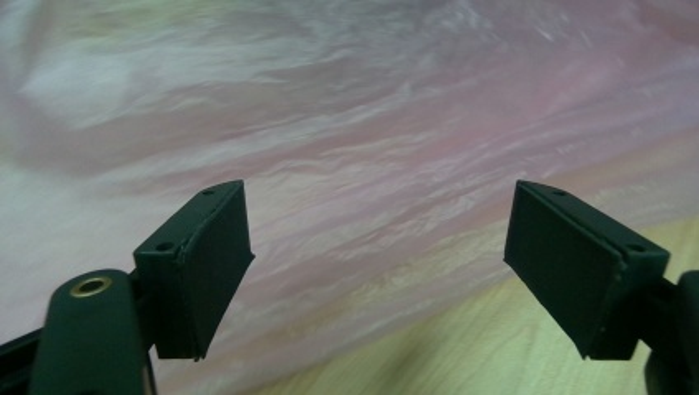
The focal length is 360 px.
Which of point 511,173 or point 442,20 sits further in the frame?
point 442,20

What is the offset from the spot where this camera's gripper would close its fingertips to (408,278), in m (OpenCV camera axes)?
(0.015, 0.027, 0.037)

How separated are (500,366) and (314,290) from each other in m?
0.08

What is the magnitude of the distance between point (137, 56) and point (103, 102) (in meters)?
0.05

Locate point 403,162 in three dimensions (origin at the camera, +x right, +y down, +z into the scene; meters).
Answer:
(0.028, -0.018, 0.185)

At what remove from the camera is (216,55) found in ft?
0.79

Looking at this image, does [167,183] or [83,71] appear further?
[83,71]

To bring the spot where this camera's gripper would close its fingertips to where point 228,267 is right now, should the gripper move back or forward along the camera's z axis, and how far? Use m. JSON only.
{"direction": "back", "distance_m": 0.026}

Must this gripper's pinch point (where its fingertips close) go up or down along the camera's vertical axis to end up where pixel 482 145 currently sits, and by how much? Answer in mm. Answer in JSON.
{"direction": "up", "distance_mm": 35}

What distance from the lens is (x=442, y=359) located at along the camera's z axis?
0.438 ft

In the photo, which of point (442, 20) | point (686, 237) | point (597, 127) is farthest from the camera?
point (442, 20)

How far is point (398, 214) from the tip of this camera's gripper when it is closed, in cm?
5.5

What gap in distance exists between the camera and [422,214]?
16.7cm

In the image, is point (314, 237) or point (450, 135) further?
point (450, 135)

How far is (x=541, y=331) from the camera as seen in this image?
5.45 inches

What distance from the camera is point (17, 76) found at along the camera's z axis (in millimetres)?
230

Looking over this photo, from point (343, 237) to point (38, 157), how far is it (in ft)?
0.56

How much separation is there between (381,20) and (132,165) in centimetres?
19.5

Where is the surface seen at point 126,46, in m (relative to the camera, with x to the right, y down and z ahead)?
(-0.156, -0.106, 0.248)

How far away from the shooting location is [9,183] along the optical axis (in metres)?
0.18

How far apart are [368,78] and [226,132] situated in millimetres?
93

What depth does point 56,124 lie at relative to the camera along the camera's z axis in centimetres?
20.4

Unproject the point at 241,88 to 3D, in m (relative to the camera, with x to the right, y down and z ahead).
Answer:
(-0.066, -0.068, 0.219)

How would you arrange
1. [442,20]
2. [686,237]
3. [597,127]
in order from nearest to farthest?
[686,237], [597,127], [442,20]

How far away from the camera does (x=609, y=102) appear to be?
0.21 metres

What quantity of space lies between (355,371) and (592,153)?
16.4 cm

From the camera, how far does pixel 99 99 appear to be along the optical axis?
21.6cm
